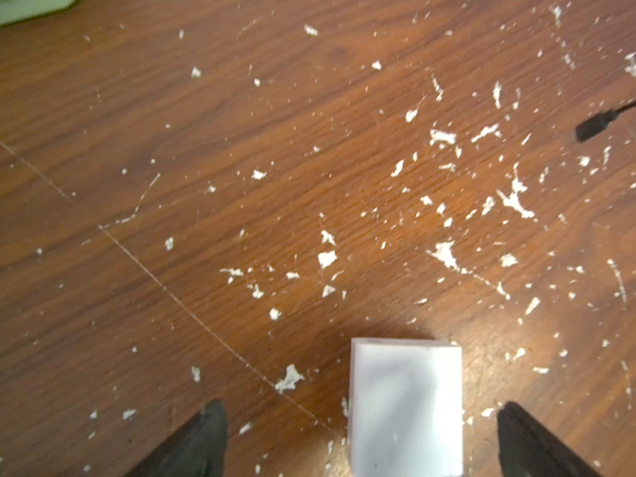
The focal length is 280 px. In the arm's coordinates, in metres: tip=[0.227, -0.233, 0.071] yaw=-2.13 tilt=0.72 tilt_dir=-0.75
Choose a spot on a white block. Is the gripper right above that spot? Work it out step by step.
White block: pixel (407, 410)
Spot straight below the gripper: (349, 390)
Gap right in the picture ≈ 0.023 m
Gap up in the picture ≈ -0.007 m
Picture right, in the arm's axes = (cos(yaw), sin(yaw)) = (cos(-2.13), sin(-2.13)) = (-0.531, -0.848)
Picture up, in the arm's axes = (-sin(yaw), cos(yaw)) = (0.848, -0.531)
Move = gap right × picture right + gap up × picture up = 0.023 × (-0.531, -0.848) + (-0.007) × (0.848, -0.531) = (-0.018, -0.016) m
Target = tip + move = (0.227, -0.233) + (-0.018, -0.016) = (0.209, -0.249) m
Distance to move = √((-0.018)² + (-0.016)²) = 0.024 m
Lined up (within 0.02 m)? 0.024 ≥ 0.02, so no
